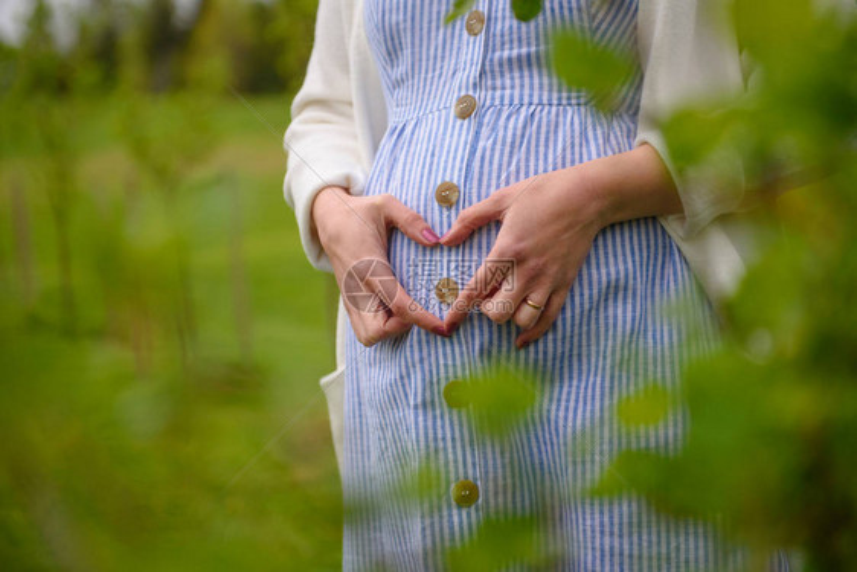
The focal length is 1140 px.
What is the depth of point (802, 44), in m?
0.659
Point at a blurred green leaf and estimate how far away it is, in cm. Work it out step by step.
Pixel: (590, 66)
Opposite edges: (552, 38), (621, 87)
Apparent span = sqrt((621 - 552)^2 + (87 - 38)^2) = 85 px
True span ≈ 5.0 cm
Depth = focal length * true span / apparent span = 1140 * 5.0 / 85 = 67.1 cm
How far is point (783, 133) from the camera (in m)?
0.672
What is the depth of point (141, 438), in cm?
69.3
